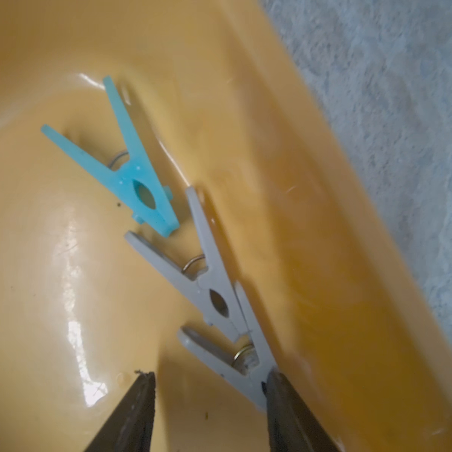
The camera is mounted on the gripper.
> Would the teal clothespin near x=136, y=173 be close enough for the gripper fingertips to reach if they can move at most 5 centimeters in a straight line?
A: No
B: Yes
A
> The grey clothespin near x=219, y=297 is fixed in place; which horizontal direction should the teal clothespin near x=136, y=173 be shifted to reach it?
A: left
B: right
B
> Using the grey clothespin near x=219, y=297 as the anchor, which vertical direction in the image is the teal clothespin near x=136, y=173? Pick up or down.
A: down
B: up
B
